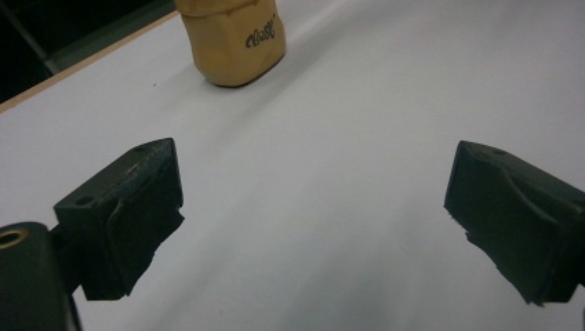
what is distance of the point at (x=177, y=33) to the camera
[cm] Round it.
around 38 cm

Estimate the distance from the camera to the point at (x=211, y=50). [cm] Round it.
around 23 cm

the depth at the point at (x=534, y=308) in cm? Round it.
around 11 cm

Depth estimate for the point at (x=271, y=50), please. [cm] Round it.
around 25 cm

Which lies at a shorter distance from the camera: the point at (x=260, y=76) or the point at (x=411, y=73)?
the point at (x=411, y=73)

